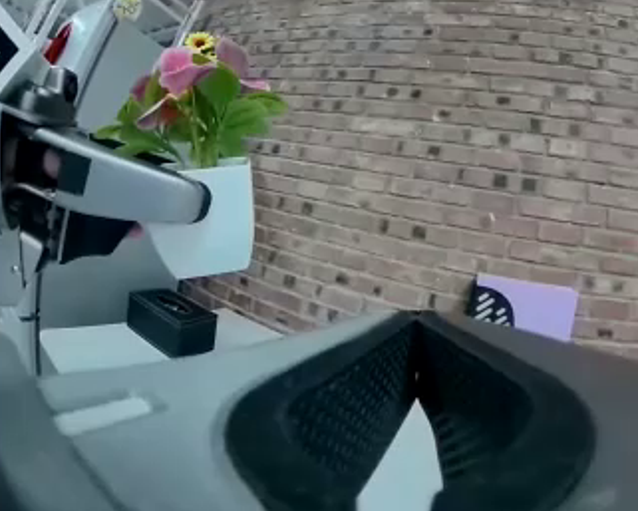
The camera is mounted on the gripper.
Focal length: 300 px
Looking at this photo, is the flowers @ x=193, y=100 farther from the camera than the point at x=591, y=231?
no
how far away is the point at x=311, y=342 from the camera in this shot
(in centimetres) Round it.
9 cm
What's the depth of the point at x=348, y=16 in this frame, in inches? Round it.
35 in
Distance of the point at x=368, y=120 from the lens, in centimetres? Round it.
86 cm
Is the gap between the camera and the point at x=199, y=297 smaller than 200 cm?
yes
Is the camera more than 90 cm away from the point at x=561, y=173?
no
